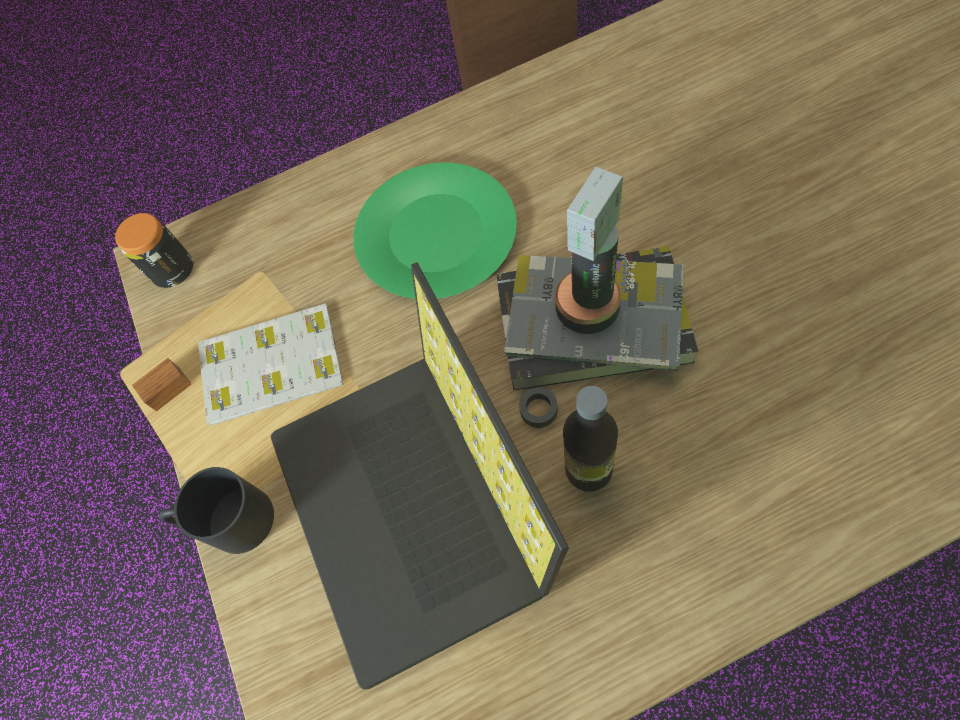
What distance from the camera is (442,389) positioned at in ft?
3.074

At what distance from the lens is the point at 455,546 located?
2.862 ft

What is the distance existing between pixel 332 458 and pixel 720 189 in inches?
26.99

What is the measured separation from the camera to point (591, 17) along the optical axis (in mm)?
2524

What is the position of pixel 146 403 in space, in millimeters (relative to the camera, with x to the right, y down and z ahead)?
(-465, 61, 995)

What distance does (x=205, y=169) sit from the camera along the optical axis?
8.003 feet

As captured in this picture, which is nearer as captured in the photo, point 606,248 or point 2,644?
point 606,248

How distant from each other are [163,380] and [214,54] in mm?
2130

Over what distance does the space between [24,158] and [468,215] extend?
2.253 meters

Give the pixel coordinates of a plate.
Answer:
(435,229)

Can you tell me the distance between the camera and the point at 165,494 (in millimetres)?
1941

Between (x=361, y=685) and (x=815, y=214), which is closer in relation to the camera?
(x=361, y=685)

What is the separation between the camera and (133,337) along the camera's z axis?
2177 millimetres

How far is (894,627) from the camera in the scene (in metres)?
1.586

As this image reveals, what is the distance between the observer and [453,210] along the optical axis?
110.4cm

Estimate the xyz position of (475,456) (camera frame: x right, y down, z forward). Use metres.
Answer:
(-0.006, 0.121, 0.895)

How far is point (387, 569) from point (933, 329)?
766mm

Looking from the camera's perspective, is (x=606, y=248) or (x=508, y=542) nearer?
(x=606, y=248)
